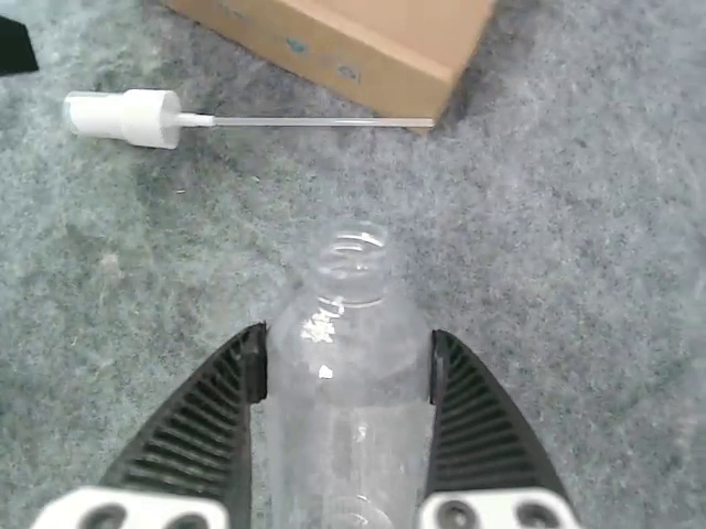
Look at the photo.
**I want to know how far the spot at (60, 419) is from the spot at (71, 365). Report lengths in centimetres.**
2.2 cm.

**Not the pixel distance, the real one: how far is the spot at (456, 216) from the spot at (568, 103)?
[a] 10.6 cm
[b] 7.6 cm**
[b] 7.6 cm

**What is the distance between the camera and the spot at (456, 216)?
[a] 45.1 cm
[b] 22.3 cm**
[b] 22.3 cm

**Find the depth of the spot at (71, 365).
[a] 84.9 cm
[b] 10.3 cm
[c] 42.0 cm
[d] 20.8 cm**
[d] 20.8 cm

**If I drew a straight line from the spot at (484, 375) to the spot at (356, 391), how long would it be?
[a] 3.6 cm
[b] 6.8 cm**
[a] 3.6 cm

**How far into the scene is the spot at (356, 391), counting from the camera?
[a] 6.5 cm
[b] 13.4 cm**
[b] 13.4 cm

